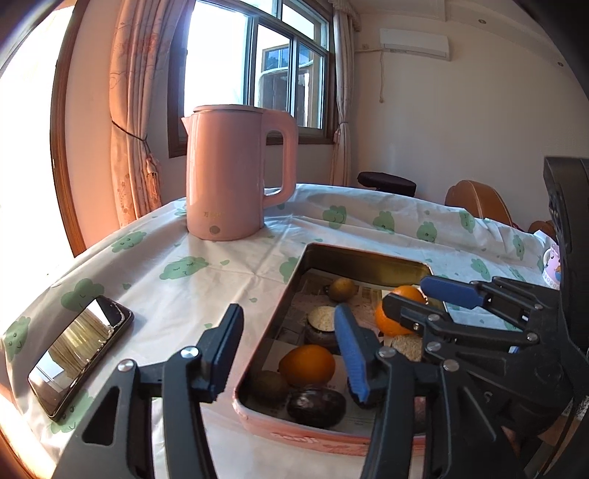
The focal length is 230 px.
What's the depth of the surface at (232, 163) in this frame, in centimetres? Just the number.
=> 31.1
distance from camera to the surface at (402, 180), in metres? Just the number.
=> 1.978
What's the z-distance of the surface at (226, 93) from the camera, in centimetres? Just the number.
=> 109.4
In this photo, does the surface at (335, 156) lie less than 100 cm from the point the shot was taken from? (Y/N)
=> N
